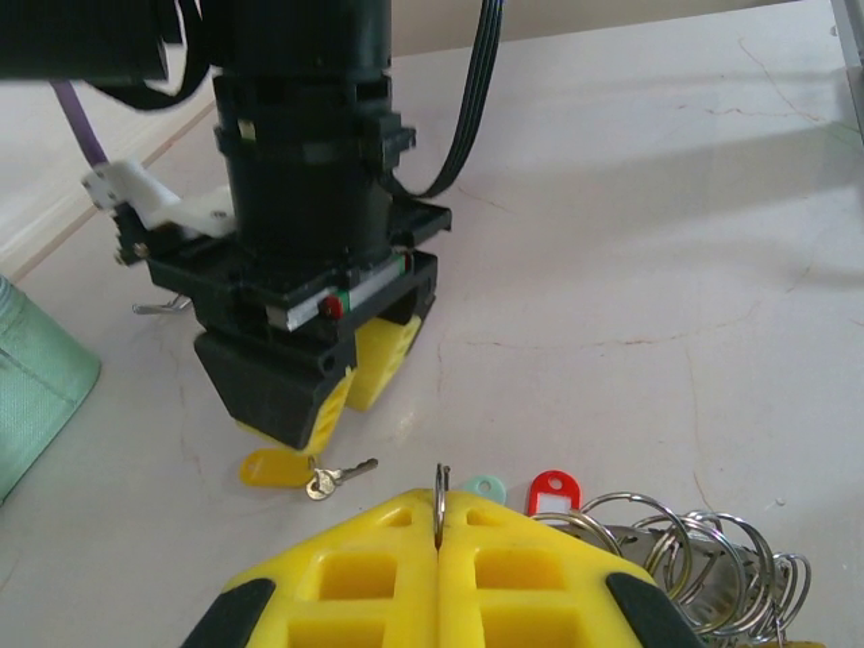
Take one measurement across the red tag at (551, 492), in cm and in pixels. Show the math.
Real span ≈ 2.2 cm
Endpoints: (529, 492), (579, 492)
Span in pixels = 579 − 529 = 50 px
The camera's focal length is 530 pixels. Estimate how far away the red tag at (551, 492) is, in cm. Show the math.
Depth = focal length × real span / span in pixels = 530 × 2.2 / 50 = 23.3 cm
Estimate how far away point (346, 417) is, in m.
0.301
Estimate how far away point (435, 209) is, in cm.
22.3
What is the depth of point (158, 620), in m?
0.249
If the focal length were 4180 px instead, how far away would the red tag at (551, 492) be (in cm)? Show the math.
Depth = focal length × real span / span in pixels = 4180 × 2.2 / 50 = 183.9 cm
